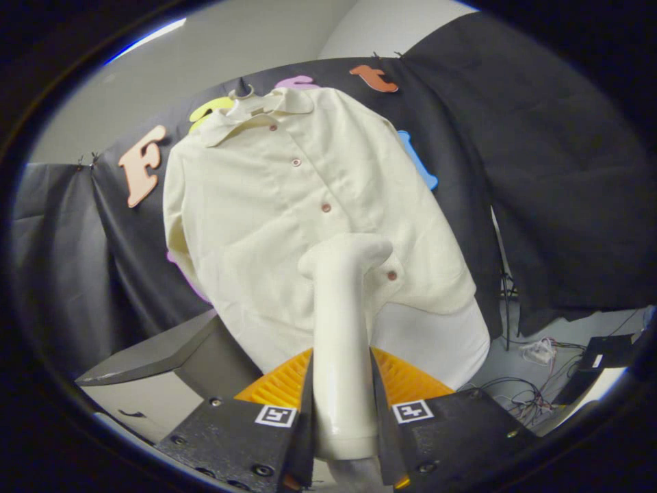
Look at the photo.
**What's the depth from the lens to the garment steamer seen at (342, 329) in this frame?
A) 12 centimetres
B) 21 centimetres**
A

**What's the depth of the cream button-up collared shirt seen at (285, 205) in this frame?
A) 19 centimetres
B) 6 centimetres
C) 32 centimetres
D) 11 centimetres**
C

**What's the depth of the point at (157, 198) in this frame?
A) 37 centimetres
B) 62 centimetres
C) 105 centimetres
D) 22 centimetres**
B

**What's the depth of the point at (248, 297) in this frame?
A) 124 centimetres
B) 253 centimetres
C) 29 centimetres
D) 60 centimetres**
C

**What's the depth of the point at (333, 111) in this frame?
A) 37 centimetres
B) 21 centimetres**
A

